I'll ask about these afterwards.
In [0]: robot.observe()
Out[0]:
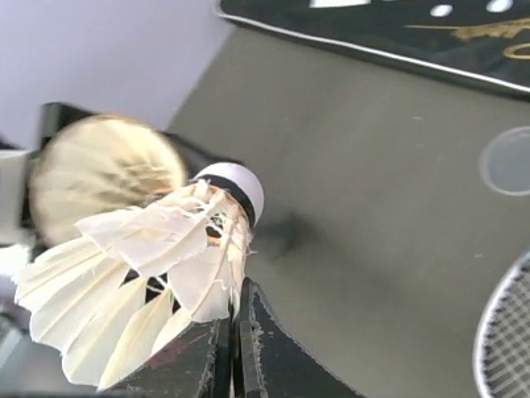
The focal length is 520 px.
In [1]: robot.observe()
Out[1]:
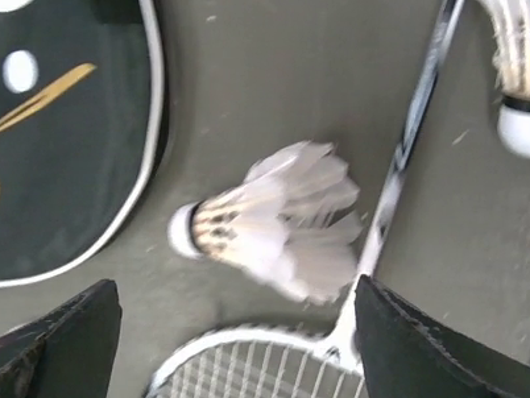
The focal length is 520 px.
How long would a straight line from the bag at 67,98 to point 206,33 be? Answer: Roughly 76 mm.
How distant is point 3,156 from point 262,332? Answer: roughly 170 mm
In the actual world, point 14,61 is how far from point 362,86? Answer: Roughly 178 mm in a straight line.
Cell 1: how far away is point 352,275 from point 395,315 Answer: About 112 mm, straight-line.
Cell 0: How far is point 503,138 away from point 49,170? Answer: Roughly 411 mm in a straight line.
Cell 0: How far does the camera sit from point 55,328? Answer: Maybe 144 mm.
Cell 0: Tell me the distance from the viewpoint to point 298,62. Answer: Looks like 706 mm.
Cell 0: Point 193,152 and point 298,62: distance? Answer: 408 mm or so.
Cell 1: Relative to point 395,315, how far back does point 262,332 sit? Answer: Roughly 134 mm farther from the camera.
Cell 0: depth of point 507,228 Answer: Depth: 446 mm.
